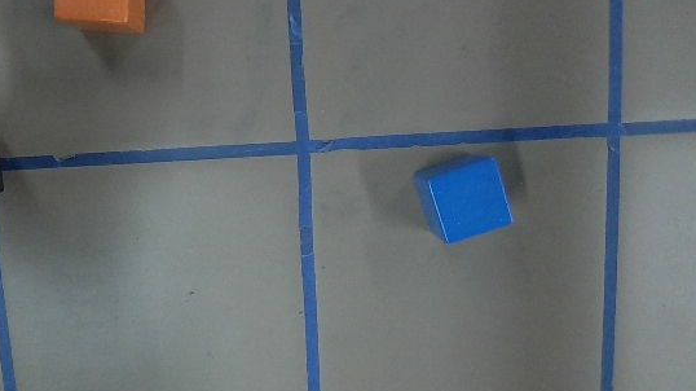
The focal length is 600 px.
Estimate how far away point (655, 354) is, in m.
0.484
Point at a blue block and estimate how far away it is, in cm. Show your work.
Position in the image: (461, 190)
Edge pixels: (425, 210), (504, 185)
Span in pixels = sqrt((504 - 425)^2 + (210 - 185)^2) = 83 px
Real span: about 5.7 cm
Distance from the camera = focal length * real span / span in pixels = 600 * 5.7 / 83 = 41.2 cm
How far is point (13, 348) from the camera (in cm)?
48.1
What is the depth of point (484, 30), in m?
0.448
